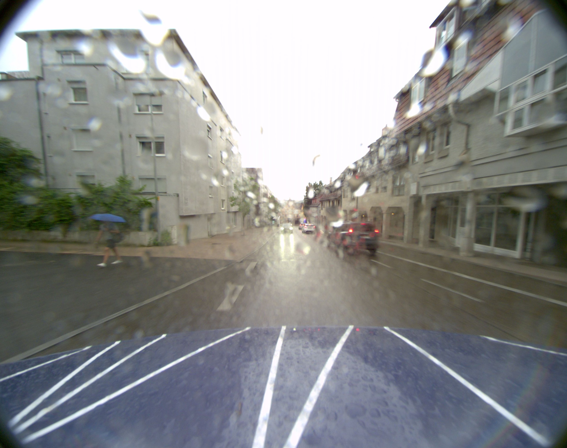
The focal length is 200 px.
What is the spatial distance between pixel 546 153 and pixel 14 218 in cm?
2258

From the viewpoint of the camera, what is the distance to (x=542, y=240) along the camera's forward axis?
815 centimetres

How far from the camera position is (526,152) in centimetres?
680

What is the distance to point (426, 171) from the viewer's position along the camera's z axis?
37.7 feet

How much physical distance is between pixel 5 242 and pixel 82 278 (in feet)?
31.6

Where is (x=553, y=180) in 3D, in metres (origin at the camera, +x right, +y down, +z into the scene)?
(8.49, -1.44, 6.30)

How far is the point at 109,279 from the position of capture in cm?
579

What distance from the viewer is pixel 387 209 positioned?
1824 cm

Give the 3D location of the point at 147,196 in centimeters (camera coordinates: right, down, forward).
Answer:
(-780, -169, 1133)

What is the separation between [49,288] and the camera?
495cm

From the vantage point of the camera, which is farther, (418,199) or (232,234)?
(232,234)

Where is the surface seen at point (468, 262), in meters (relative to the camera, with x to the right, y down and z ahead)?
(7.94, 1.57, 8.58)

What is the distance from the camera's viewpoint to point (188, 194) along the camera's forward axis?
1449 centimetres

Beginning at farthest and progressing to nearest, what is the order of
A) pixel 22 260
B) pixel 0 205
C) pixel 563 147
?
pixel 0 205
pixel 22 260
pixel 563 147

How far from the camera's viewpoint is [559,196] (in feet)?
26.0

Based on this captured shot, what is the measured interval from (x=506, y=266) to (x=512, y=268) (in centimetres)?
30

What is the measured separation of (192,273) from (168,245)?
605 cm

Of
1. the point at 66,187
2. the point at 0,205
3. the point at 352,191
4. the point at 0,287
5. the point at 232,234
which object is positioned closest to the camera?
the point at 0,287

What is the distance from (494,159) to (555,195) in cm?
292

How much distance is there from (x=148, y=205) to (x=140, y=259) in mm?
3606

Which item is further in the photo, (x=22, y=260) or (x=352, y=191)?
(x=352, y=191)

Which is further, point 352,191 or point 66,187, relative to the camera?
point 352,191

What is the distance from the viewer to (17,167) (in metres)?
10.8
